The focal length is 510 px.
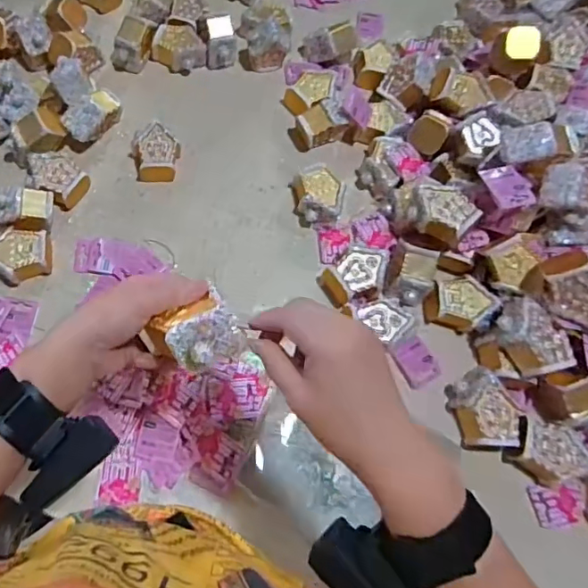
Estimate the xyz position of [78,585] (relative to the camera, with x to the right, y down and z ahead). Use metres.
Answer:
(-0.116, 0.150, 0.288)

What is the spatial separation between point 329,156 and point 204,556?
1.865 ft

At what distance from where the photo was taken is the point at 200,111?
76.3 centimetres

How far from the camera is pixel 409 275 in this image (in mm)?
704

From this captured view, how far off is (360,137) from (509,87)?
229 millimetres

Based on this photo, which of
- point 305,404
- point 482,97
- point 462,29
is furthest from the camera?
point 462,29

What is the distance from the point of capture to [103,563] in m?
0.324

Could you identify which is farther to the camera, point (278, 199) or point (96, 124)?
point (278, 199)

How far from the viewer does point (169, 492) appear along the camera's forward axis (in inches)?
24.03

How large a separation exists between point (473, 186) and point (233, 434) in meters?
0.444

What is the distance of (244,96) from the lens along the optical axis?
784 millimetres

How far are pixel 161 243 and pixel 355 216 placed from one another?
11.12 inches

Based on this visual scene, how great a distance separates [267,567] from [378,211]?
48.4cm

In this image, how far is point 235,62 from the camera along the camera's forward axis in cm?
80.2

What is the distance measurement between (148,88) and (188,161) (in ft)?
0.507

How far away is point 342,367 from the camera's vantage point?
1.184 ft

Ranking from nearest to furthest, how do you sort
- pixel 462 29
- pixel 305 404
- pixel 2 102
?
pixel 305 404, pixel 2 102, pixel 462 29

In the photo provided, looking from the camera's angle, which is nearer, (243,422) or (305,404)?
(305,404)

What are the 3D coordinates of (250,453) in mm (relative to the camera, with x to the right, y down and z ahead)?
(-57, 177, 636)

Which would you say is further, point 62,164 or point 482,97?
point 482,97

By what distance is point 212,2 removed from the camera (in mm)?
834

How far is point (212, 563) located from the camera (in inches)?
15.30

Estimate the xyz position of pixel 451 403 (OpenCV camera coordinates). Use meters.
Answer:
(0.184, 0.124, 0.708)
